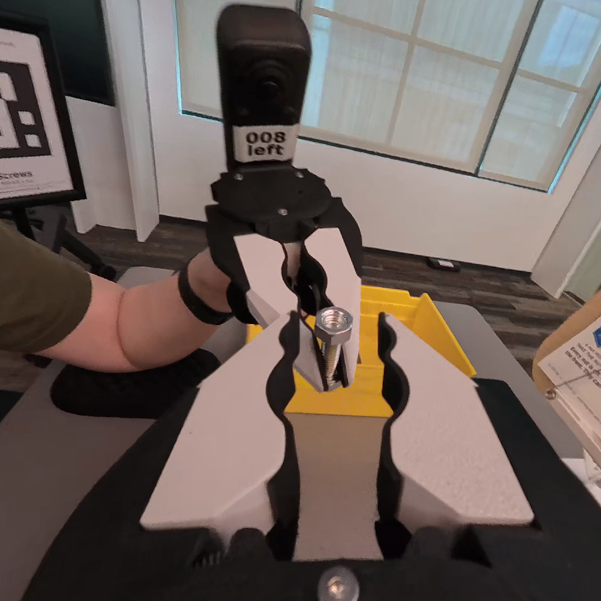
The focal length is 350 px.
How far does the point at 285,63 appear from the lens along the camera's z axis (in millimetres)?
191

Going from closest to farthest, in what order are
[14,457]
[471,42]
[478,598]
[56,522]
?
[478,598]
[56,522]
[14,457]
[471,42]

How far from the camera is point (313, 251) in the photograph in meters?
0.211

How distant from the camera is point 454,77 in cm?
259.6

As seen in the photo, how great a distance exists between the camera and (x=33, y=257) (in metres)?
0.376

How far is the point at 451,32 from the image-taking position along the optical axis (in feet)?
8.144

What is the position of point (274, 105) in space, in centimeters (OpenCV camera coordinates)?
(-1.1, -10.4, 21.2)

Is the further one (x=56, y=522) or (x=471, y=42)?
(x=471, y=42)

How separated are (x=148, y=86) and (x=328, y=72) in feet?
3.800

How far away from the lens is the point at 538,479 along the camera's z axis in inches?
2.35

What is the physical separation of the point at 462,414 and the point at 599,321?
0.391 meters

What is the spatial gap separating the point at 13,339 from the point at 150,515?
397 mm

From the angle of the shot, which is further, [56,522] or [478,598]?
[56,522]

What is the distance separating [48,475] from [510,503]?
1.435 feet

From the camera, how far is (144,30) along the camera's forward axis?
2.429m

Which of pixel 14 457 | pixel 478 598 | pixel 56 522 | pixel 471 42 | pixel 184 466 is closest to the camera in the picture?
pixel 478 598

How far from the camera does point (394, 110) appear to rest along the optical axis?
268.8 centimetres

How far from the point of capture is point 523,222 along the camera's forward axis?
301.9 cm

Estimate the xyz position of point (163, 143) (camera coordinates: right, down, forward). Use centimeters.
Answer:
(-89.4, -103.0, 270.0)

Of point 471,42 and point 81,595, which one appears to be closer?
point 81,595

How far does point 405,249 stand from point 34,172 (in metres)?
2.763

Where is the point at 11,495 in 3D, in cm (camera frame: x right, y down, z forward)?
(-26.3, 18.4, 34.2)

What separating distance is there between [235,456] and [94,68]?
4.807 feet
